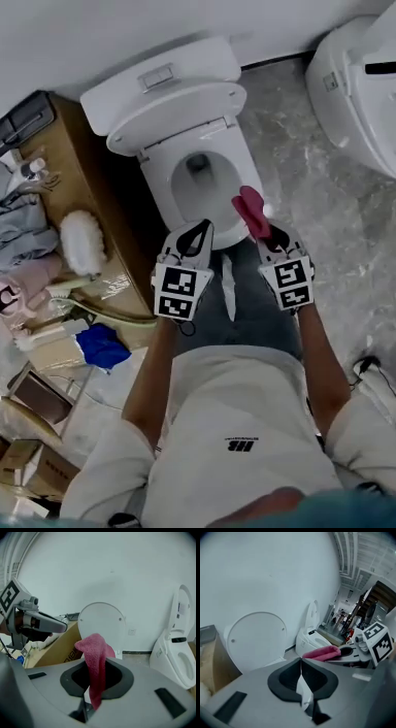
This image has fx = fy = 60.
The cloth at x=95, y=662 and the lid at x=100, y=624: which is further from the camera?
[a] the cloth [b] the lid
b
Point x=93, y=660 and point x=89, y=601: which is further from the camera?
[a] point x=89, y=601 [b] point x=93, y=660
a
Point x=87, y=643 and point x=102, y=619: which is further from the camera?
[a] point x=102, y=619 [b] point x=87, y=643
a
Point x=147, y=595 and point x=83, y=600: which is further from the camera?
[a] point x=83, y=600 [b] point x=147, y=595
a
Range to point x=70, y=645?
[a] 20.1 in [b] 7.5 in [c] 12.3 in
a
